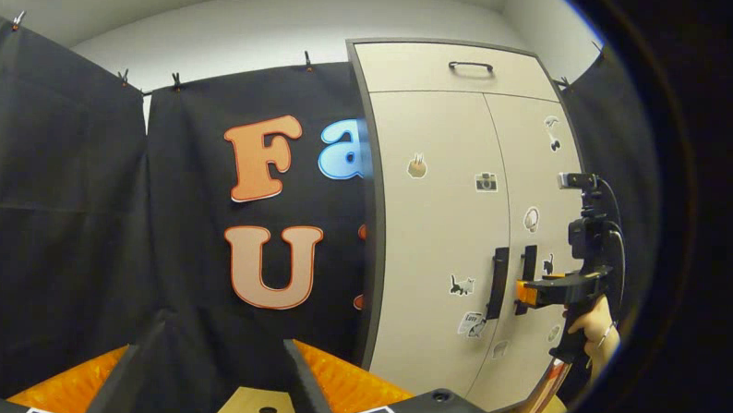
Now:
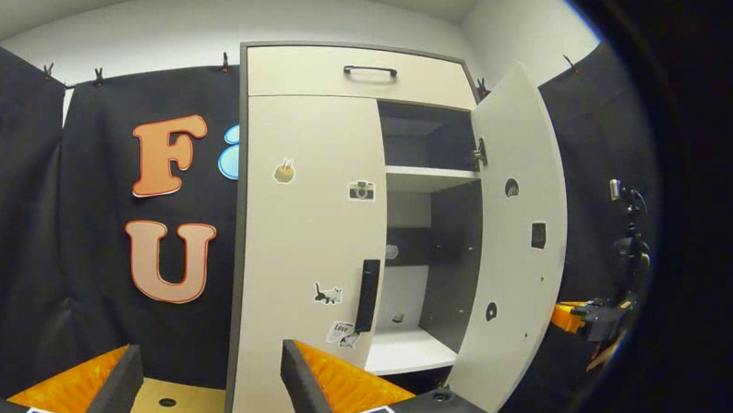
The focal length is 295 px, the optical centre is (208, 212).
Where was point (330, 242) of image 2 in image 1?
[463, 235]
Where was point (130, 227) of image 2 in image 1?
[230, 234]
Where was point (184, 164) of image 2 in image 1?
[282, 166]
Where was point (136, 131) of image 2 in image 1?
[227, 135]
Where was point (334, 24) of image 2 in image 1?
[390, 17]
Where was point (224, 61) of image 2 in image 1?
[307, 60]
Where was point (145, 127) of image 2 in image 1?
[236, 130]
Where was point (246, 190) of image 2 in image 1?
[383, 186]
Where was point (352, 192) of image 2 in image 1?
[478, 184]
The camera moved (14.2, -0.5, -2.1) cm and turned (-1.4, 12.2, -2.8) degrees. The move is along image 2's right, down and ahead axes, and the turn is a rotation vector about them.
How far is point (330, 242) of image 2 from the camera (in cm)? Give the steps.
Match in image 1: (463, 235)
Lens distortion: too large to triangulate
Depth ~ 48.2 cm
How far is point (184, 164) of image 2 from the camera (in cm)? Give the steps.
Match in image 1: (282, 166)
Lens distortion: too large to triangulate
Depth ~ 104.8 cm
